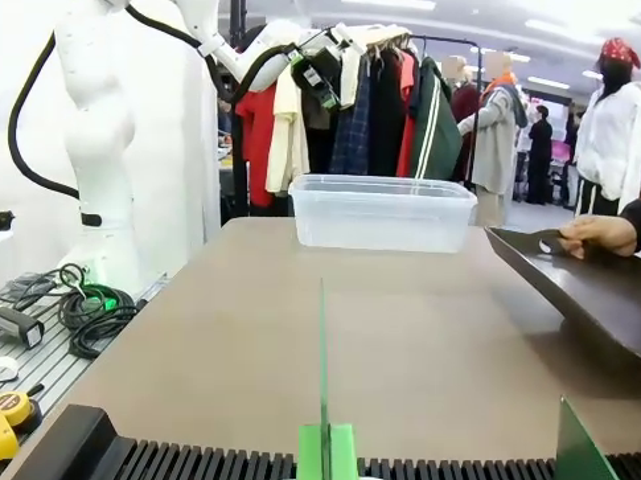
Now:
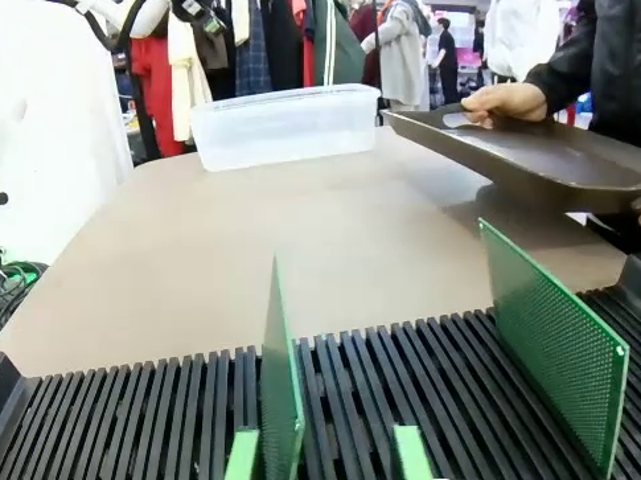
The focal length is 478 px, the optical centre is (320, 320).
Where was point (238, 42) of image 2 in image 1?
[343, 107]
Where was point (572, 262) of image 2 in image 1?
[630, 417]
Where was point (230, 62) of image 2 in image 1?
[332, 125]
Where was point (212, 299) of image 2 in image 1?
[301, 395]
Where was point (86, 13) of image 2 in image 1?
[207, 57]
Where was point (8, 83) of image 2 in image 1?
[121, 110]
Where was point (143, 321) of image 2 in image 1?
[234, 402]
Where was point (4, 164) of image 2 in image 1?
[104, 187]
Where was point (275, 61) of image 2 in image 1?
[375, 133]
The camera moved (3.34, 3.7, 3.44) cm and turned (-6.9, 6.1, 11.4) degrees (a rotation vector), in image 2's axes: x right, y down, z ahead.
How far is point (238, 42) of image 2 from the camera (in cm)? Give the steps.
Match in image 1: (343, 107)
Lens distortion: too large to triangulate
Depth ≈ 164.1 cm
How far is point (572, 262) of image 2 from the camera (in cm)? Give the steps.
Match in image 1: (630, 417)
Lens distortion: too large to triangulate
Depth ≈ 36.4 cm
